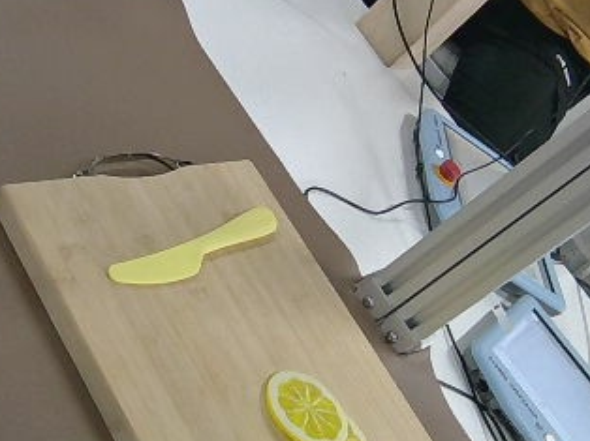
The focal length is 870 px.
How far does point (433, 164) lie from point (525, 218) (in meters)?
0.550

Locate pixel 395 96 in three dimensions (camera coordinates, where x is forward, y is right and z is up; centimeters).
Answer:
(129.2, 15.0, 18.5)

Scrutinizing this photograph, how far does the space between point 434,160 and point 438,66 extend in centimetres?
39.7

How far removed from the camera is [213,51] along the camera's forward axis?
1013mm

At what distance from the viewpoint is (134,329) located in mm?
501

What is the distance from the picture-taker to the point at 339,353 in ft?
2.021

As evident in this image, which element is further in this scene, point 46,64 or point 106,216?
point 46,64

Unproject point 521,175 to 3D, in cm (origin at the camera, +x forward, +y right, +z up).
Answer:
(61.1, 15.8, 3.2)

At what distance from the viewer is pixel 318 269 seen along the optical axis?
26.07 inches

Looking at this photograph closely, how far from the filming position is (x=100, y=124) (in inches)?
24.42

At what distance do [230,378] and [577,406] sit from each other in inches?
24.44

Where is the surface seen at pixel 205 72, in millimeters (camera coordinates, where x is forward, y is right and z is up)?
(764, -79, 132)

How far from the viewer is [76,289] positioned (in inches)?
19.27

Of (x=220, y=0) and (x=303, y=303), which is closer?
(x=303, y=303)

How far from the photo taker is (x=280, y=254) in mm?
640

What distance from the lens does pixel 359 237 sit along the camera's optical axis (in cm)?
98.2

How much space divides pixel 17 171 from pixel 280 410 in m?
0.220

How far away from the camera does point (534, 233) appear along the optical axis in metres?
0.612

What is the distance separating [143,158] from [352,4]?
0.865 m

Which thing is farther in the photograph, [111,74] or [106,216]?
[111,74]

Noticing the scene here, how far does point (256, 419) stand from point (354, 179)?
565 millimetres

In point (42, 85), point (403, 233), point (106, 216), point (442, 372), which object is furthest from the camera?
point (403, 233)

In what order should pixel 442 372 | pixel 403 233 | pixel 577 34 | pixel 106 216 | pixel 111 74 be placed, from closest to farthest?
pixel 106 216
pixel 111 74
pixel 442 372
pixel 403 233
pixel 577 34
